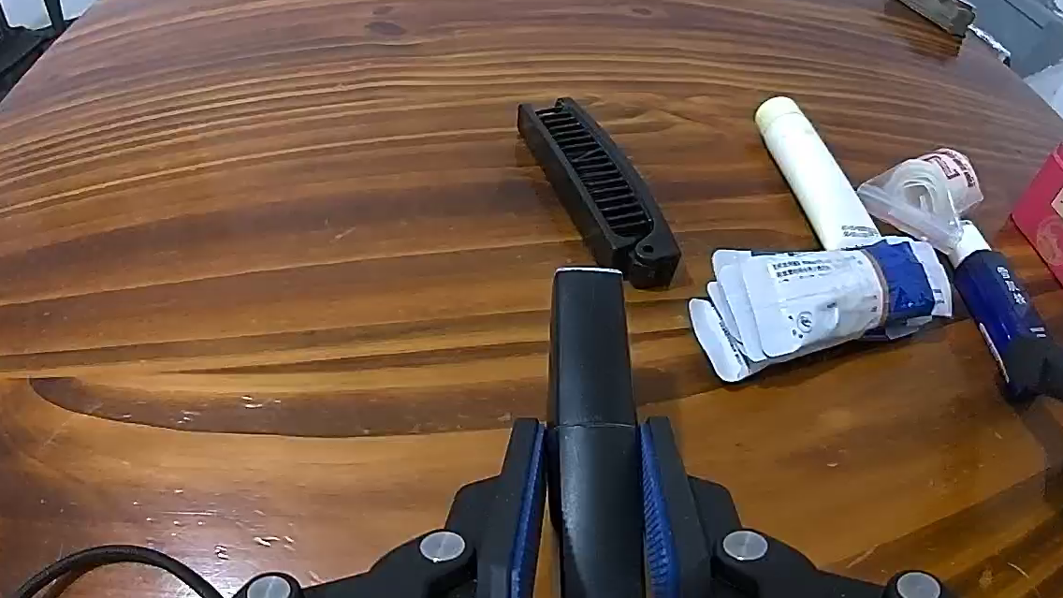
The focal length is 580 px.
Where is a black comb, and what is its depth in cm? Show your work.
Pixel: (600, 193)
Edge pixels: (567, 211), (636, 169)
Size in pixels = √((636 - 567)² + (211 - 169)²) = 81 px
True size ≈ 3.1 cm
Distance = focal length × true size / size in pixels = 580 × 3.1 / 81 = 22.2 cm
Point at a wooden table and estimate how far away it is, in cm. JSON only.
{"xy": [268, 188], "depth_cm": 20.6}
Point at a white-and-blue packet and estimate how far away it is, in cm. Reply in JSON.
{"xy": [820, 305], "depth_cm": 16.8}
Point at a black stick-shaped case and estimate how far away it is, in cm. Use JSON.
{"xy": [590, 403], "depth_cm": 11.6}
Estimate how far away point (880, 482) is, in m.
0.159
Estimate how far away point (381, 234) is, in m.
0.198
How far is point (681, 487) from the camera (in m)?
0.092
